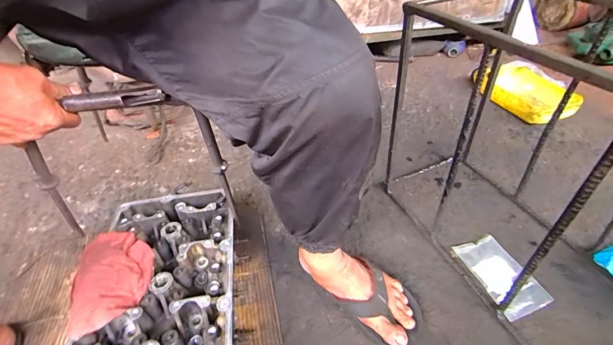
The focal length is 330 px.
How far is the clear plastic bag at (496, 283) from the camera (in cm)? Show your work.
Endpoints: (451, 246), (554, 301)
True size ≈ 21.9 cm
Size in the image = √((554 − 451)² + (301 − 246)²) = 117 px
Depth = focal length × true size ÷ size in the image = 330 × 21.9 ÷ 117 = 61.8 cm
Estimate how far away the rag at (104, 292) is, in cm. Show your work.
Endpoints: (114, 231), (77, 339)
True size ≈ 17.8 cm
Size in the image = √((114 − 77)² + (339 − 231)²) = 114 px
Depth = focal length × true size ÷ size in the image = 330 × 17.8 ÷ 114 = 51.5 cm
